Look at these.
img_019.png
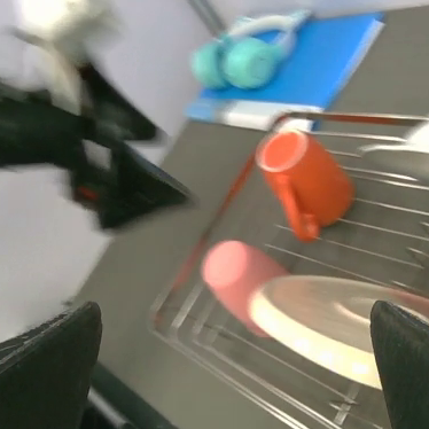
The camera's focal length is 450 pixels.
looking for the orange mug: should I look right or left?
Right

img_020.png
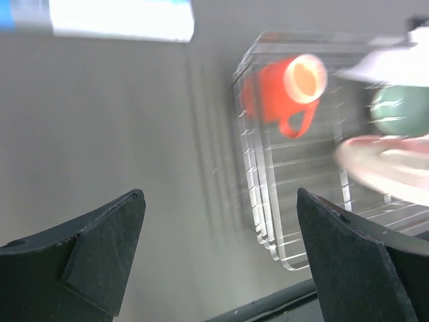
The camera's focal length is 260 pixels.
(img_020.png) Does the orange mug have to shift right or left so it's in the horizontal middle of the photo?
Left

